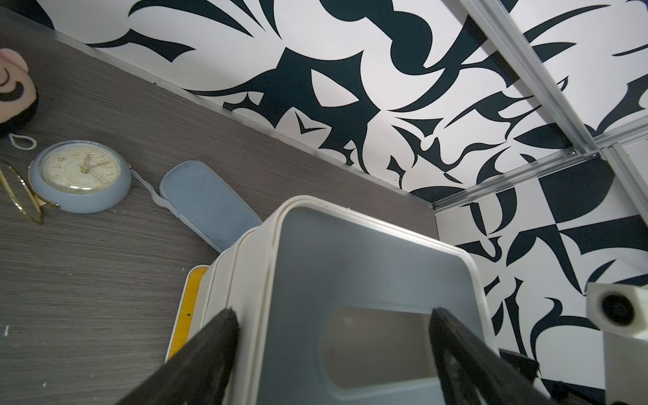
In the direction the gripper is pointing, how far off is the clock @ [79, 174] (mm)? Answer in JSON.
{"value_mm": 196}
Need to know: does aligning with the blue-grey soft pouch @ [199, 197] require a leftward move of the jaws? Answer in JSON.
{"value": true}
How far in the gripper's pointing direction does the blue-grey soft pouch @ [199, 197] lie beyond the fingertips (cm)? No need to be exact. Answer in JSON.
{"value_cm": 26}
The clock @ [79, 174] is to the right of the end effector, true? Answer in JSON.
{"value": false}
